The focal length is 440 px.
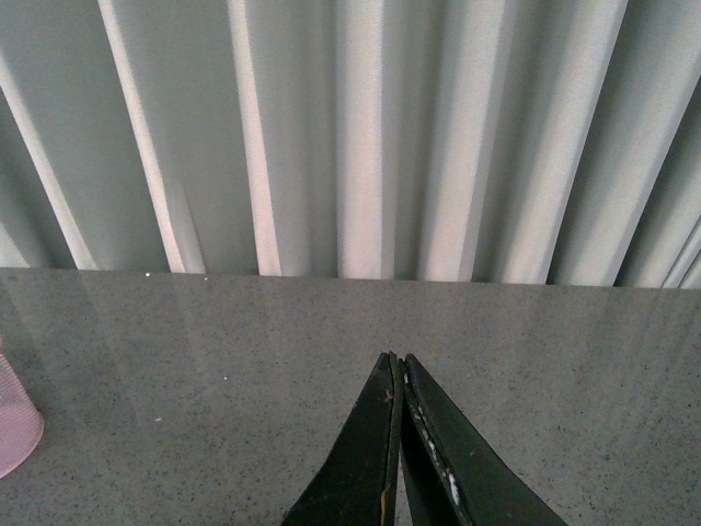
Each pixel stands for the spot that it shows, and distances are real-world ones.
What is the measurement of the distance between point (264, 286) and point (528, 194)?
1.141ft

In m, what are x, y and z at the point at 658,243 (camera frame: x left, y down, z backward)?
(-0.389, -0.031, -0.547)

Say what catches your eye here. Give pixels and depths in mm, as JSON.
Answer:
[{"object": "cup", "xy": [13, 429], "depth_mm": 344}]

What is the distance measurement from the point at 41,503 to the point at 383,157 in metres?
0.436

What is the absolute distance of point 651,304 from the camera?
542 millimetres

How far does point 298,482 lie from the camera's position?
1.103ft

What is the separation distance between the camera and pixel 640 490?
33.3 cm

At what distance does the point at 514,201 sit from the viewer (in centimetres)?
54.3

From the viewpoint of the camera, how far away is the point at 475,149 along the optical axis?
47.5 cm

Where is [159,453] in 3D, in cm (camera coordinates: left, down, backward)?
(15.9, 15.4, -36.0)

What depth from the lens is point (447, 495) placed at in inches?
2.44

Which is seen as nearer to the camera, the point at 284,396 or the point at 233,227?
the point at 284,396

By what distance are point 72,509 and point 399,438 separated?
0.355m

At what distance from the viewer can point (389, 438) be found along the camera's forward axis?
72 millimetres

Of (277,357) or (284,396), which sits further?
(277,357)

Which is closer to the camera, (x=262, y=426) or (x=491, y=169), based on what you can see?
(x=262, y=426)

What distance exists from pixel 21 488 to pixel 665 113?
67.5 cm

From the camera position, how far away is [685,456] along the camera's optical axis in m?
0.358
